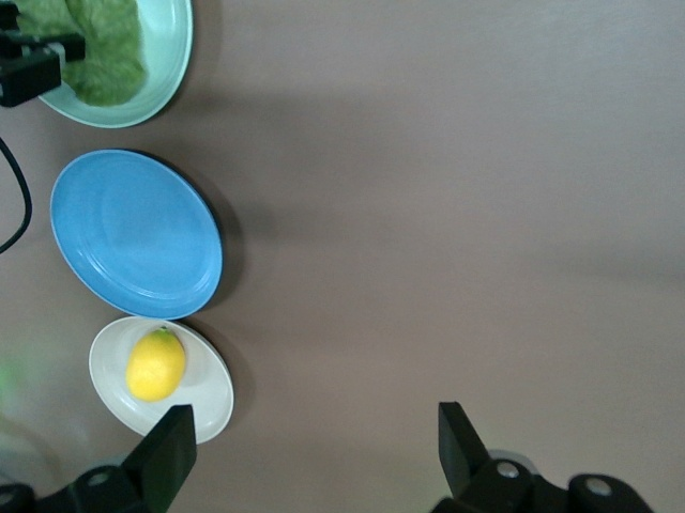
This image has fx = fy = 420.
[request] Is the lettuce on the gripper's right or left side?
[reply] left
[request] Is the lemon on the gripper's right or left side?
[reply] left
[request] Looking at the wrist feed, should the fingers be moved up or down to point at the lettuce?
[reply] up
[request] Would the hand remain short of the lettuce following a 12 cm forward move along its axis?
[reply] yep
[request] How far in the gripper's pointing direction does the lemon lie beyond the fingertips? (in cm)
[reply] approximately 31.0 cm
